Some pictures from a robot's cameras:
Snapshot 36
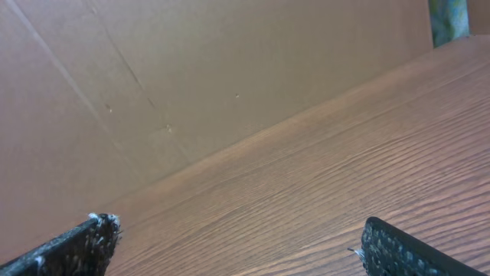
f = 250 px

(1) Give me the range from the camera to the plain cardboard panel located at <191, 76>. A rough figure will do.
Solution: 23 inches
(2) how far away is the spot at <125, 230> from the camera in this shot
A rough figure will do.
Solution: 21 inches
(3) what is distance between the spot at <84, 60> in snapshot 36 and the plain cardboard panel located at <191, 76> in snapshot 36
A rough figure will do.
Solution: 10 inches
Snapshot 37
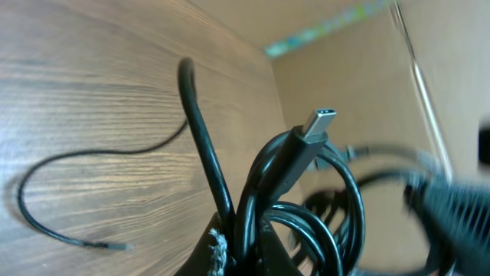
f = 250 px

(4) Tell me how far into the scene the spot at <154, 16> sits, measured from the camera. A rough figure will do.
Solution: 19 inches
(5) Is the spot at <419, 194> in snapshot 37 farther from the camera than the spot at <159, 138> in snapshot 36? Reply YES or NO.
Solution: NO
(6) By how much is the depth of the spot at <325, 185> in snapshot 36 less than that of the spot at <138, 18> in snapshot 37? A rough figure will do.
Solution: 4 inches
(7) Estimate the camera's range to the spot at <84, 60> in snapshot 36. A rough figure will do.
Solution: 22 inches
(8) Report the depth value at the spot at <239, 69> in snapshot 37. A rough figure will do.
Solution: 29 inches
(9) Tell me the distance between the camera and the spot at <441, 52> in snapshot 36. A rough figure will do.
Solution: 22 inches
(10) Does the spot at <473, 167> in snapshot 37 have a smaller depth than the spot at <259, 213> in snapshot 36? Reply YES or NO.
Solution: NO
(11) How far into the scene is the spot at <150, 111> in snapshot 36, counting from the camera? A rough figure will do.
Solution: 24 inches
